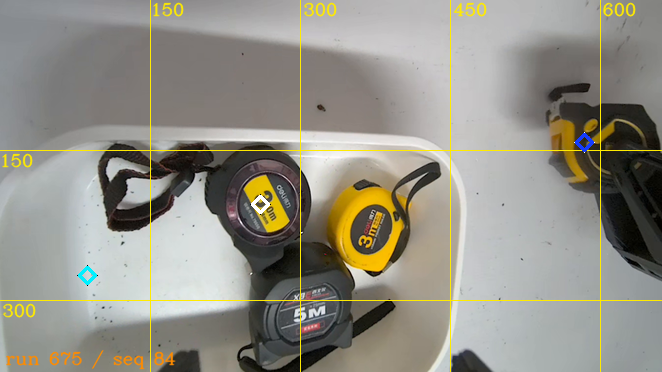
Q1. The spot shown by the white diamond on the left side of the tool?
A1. Yep.

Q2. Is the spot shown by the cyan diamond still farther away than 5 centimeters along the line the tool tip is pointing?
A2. Yep.

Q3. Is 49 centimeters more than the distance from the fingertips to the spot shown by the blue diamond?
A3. Yep.

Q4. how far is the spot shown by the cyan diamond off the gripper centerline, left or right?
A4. 14.5 centimeters to the left.

